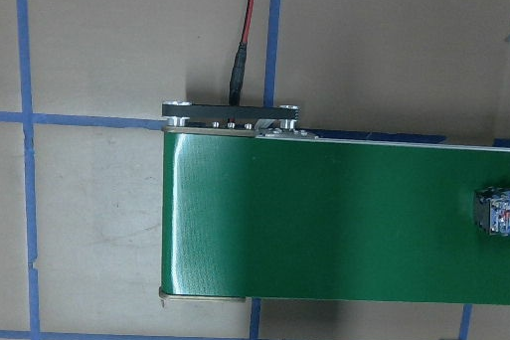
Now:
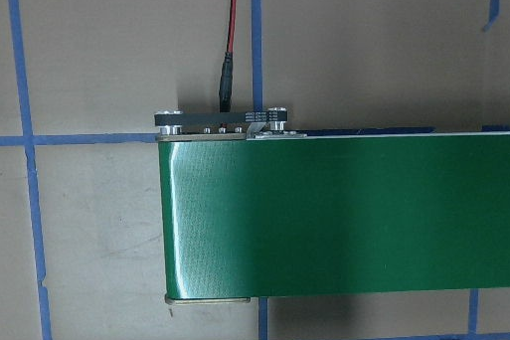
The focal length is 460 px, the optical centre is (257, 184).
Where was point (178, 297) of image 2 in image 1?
[173, 292]
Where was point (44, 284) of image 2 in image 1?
[34, 266]
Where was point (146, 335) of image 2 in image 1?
[136, 324]
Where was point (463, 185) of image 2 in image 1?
[471, 200]
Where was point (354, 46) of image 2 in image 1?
[372, 47]
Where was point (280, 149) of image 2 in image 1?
[289, 149]
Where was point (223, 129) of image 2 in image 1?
[232, 124]
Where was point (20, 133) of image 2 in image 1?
[19, 110]
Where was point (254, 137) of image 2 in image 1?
[263, 135]
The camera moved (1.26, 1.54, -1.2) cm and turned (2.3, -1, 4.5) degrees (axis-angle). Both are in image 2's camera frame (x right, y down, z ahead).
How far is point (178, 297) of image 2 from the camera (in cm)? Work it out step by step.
Same point in image 1: (173, 292)
Lens distortion: small
With the camera's turn undone = (173, 292) rotated by (-2.3, 1, -4.5) degrees = (190, 317)
Shift in y = 317 - 297 = 20 px
Pixels from centre = 317 - 184 = 133 px
Depth = (focal length × move down - pixels from centre × move ahead) / shift = (460 × 1.54 - 133 × (-1.2)) / 20 = (708.4 - (-159.6)) / 20 = 868 / 20 = 43.4 cm
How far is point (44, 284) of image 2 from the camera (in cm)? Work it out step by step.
Same point in image 1: (34, 266)
Lens distortion: small
With the camera's turn undone = (34, 266) rotated by (-2.3, 1, -4.5) degrees = (50, 301)
Shift in y = 301 - 284 = 17 px
Pixels from centre = 301 - 184 = 117 px
Depth = (focal length × move down - pixels from centre × move ahead) / shift = (460 × 1.54 - 117 × (-1.2)) / 17 = (708.4 - (-140.4)) / 17 = 848.8 / 17 = 49.9 cm
